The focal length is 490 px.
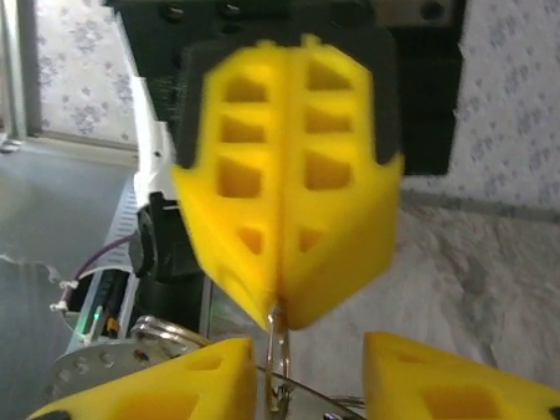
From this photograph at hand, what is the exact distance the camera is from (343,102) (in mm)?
109

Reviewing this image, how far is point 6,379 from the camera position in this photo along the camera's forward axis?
0.438 metres

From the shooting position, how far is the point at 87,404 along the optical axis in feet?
0.230

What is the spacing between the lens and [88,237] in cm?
58.9

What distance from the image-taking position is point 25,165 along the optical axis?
2.190 feet

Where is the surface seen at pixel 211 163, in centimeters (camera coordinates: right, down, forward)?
(-1.5, -1.0, 10.6)

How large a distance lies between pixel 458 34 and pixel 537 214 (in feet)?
2.873

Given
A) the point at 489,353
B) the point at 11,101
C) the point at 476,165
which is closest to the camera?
the point at 489,353

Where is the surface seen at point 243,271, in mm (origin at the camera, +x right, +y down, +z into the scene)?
(-7, 12, 98)

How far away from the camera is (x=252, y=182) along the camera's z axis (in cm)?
10.9

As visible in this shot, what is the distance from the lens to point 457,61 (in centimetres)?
14.3

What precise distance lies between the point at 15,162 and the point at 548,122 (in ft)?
2.694

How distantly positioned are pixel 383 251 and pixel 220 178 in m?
0.041

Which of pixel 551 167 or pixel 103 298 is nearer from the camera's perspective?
pixel 103 298

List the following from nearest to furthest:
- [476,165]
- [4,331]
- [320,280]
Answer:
[320,280], [4,331], [476,165]

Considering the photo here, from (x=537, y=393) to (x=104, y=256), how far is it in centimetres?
55.6

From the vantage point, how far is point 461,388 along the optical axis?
0.072 meters

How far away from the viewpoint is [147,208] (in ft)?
1.429

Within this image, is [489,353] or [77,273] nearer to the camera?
[77,273]

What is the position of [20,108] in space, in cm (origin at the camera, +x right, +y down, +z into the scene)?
(-36.7, -14.4, 69.2)

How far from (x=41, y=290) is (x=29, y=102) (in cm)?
31.9

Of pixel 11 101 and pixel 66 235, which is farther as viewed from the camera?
pixel 11 101

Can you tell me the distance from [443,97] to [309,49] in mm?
57
